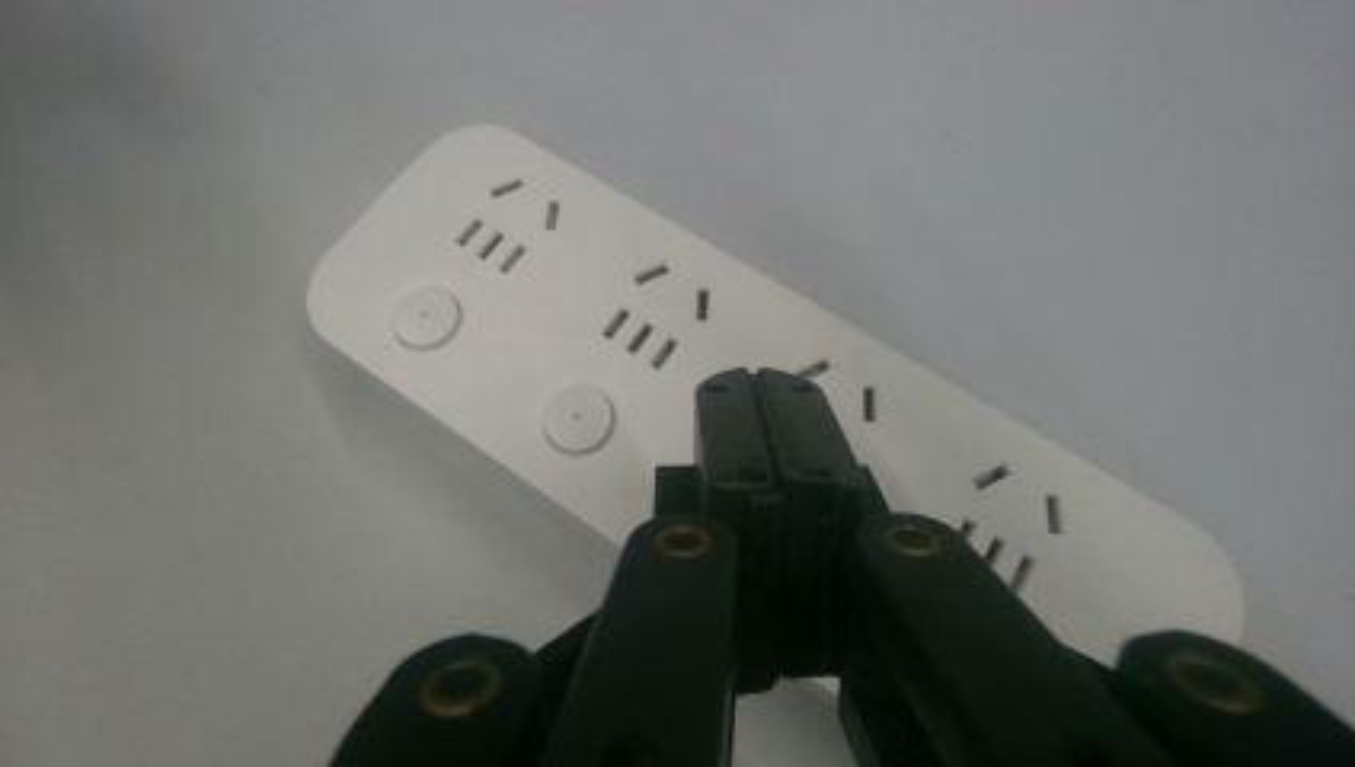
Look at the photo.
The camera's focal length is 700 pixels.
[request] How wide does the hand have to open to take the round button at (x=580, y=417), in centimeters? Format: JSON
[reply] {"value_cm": 1.4}
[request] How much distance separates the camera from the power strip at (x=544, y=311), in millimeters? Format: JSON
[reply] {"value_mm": 155}
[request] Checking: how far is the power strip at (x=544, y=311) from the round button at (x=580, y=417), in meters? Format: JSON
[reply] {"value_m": 0.027}
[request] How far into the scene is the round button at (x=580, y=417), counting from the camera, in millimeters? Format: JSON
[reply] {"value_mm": 145}
